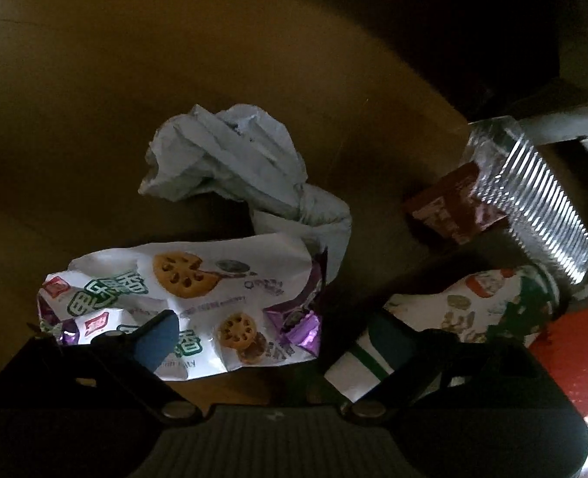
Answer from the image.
1. Depth reading at pixel (151, 133)?
[a] 0.165 metres
[b] 0.018 metres
[c] 0.079 metres
[d] 0.038 metres
[a]
2. How big is the depth gap between pixel (0, 203) and pixel (88, 348)?
[a] 0.038 metres
[b] 0.073 metres
[b]
3. Depth to pixel (433, 159), please.
[a] 0.191 metres
[b] 0.091 metres
[a]
